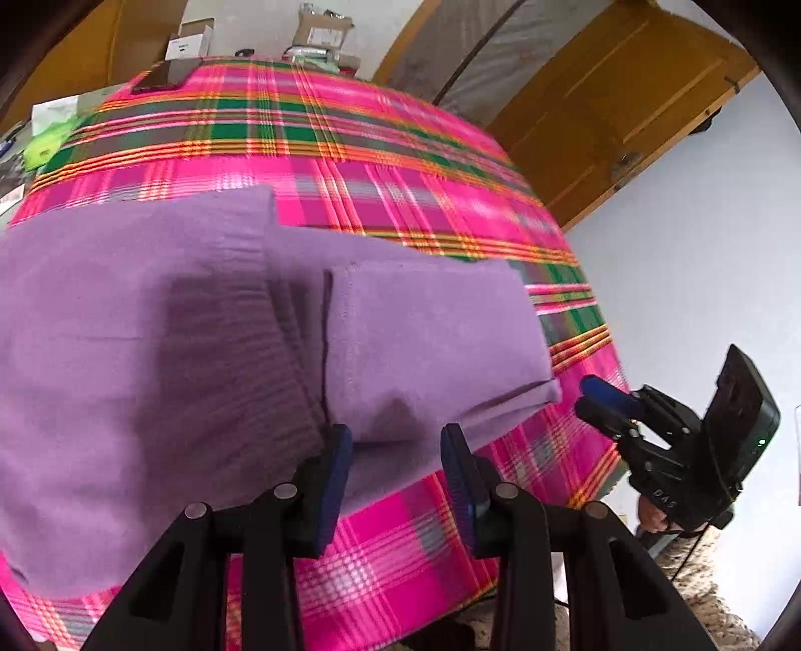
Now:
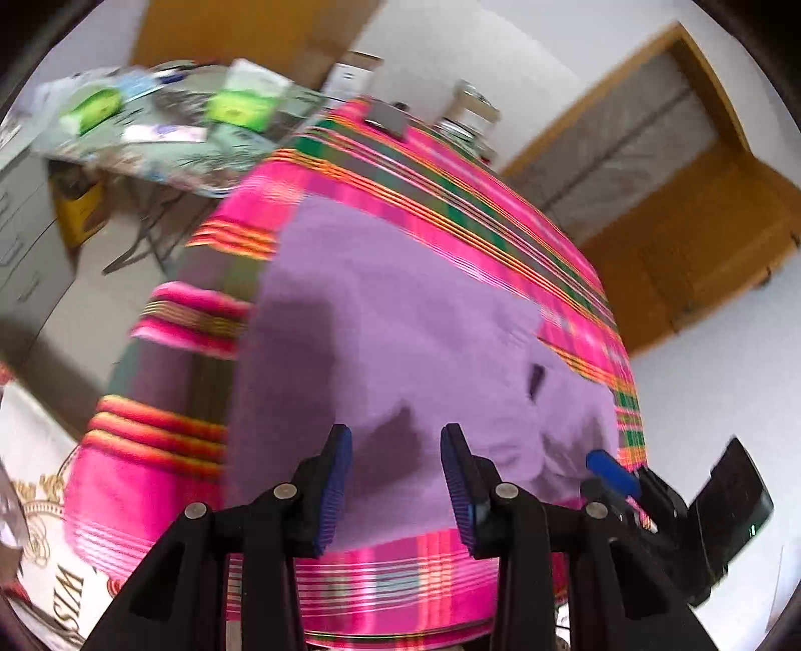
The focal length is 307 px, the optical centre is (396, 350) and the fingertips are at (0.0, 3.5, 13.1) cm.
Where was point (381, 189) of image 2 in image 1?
[123, 154]
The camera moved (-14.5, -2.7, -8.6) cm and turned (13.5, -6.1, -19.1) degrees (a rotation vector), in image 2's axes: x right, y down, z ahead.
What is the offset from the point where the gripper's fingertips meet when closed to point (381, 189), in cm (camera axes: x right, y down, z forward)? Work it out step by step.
Match in image 1: (123, 154)
Lens distortion: too large to triangulate
Depth ≈ 29.9 cm
Right of the camera ≈ -1.7 cm
Down from the camera ≈ -17.5 cm
From the fingertips = (right, down, depth) - fingertips = (-1.7, -17.5, 29.9) - (0.0, 3.5, 13.1) = (-1.7, -21.0, 16.8) cm
Between the fingers? no
